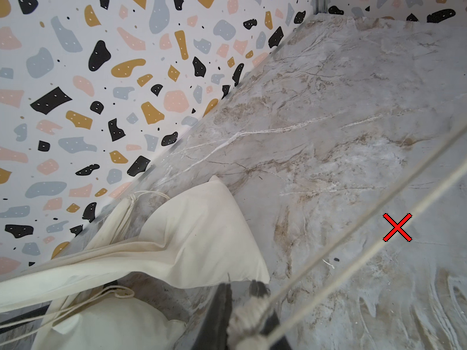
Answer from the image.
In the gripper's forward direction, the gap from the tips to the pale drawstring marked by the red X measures 13.9 cm.
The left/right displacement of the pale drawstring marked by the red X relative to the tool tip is 20.2 cm to the right.
